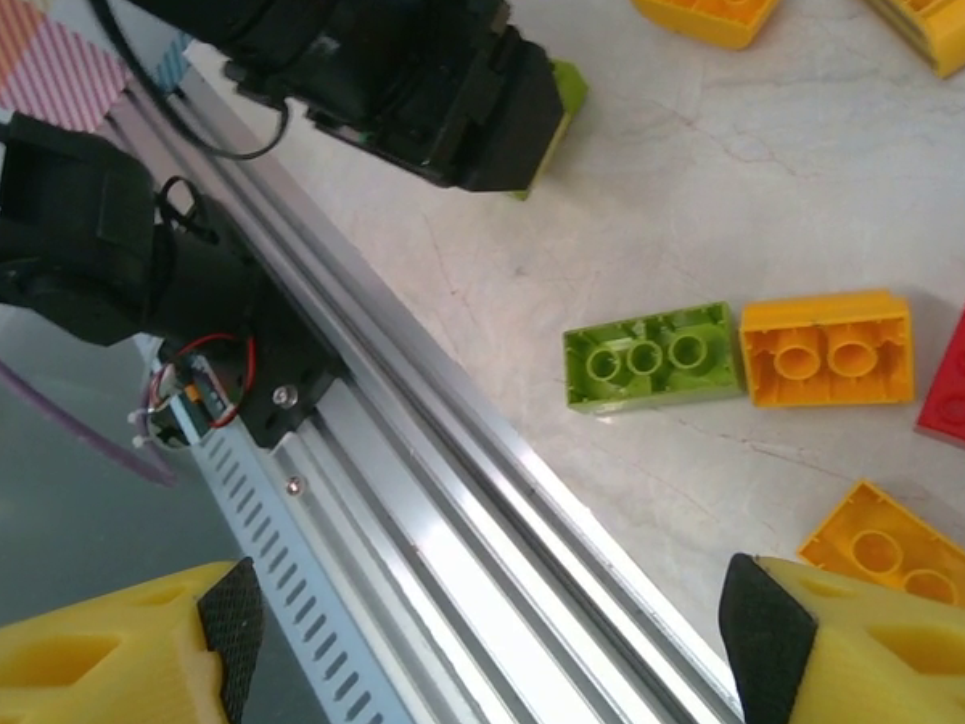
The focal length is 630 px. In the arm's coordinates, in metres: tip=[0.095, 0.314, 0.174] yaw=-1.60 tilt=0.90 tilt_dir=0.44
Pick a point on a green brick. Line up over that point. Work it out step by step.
Green brick: pixel (677, 356)
Going straight down, the gripper lands at: (712, 572)
Gap right in the image ≈ 0.001 m
Gap up in the image ≈ 0.076 m
Image right, in the arm's axes = (cos(yaw), sin(yaw)) = (cos(-1.60), sin(-1.60)) = (-0.029, -1.000)
Image up, in the arm's axes = (-sin(yaw), cos(yaw)) = (1.000, -0.029)
Move = gap right × image right + gap up × image up = 0.001 × (-0.029, -1.000) + 0.076 × (1.000, -0.029) = (0.076, -0.003) m
Target = tip + move = (0.095, 0.314) + (0.076, -0.003) = (0.171, 0.311) m
Distance to move = √(0.076² + (-0.003)²) = 0.076 m
Already lined up (within 0.02 m)? 0.076 ≥ 0.02, so no
